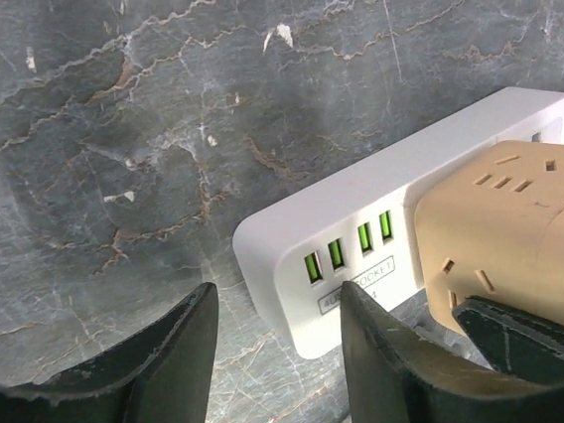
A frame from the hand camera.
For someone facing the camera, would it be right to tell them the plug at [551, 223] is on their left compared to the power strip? yes
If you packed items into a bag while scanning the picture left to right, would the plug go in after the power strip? yes
